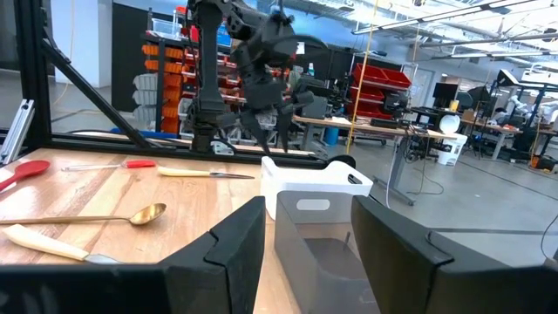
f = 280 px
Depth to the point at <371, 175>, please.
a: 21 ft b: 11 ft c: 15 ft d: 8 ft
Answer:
b
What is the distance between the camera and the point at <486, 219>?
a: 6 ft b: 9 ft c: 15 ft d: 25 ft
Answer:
b
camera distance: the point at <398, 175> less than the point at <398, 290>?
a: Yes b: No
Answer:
b
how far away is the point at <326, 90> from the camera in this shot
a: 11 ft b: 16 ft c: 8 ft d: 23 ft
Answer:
c
